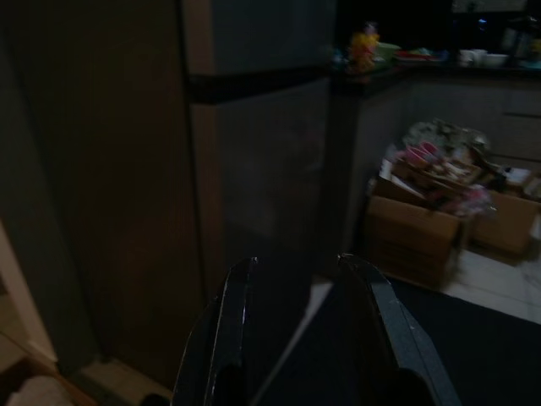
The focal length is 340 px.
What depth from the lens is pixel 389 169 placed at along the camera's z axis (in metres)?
1.36

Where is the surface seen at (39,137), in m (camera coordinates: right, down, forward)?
(-0.516, -0.138, 0.759)

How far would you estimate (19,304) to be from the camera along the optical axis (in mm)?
897

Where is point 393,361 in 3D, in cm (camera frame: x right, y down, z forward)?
(2.5, 3.3, 7.0)

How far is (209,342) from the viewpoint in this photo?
0.07m

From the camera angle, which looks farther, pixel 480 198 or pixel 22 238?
pixel 480 198

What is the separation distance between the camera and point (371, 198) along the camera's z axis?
133.6 centimetres

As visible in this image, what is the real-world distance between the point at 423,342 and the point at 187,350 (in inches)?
2.05

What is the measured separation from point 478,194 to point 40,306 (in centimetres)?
144.1

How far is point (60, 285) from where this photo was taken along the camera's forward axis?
889 mm

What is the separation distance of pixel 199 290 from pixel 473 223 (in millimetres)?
1107

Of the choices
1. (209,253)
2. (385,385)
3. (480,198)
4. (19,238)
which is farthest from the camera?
(480,198)

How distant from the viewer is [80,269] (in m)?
0.89

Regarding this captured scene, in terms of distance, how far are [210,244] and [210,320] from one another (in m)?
0.55

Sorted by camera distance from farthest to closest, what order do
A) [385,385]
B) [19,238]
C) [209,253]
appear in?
[19,238] > [209,253] > [385,385]

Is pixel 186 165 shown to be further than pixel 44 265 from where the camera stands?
No

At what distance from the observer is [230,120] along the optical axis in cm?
53.4

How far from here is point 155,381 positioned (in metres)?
0.93

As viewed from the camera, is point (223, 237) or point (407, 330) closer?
point (407, 330)

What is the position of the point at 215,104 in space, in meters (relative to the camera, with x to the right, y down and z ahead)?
(-0.080, -0.138, 0.497)

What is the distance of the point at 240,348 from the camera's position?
7.3cm

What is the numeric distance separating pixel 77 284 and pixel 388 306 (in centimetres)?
102.9

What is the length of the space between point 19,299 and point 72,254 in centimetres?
18.1
